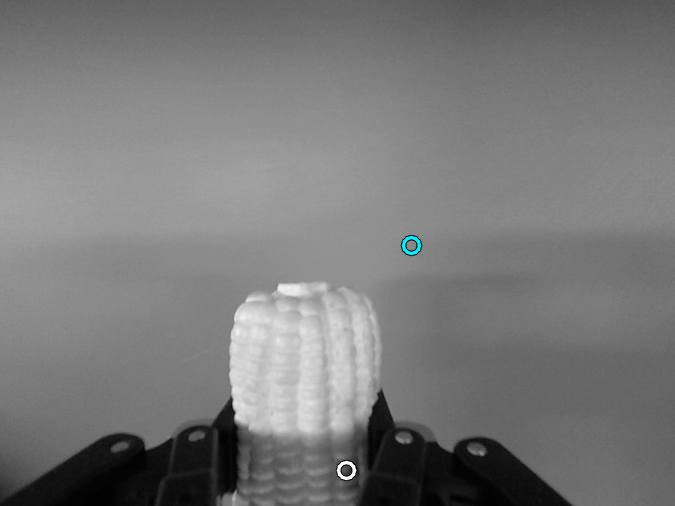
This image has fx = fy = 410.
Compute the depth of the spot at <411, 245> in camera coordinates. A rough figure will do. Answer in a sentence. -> Measured from the camera, the spot at <411, 245> is 26 centimeters away.
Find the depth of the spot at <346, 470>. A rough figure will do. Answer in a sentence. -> From the look of it, the spot at <346, 470> is 12 centimeters from the camera.
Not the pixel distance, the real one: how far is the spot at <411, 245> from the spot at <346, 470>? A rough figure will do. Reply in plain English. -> Straight-line distance, the spot at <411, 245> to the spot at <346, 470>: 17 centimeters.
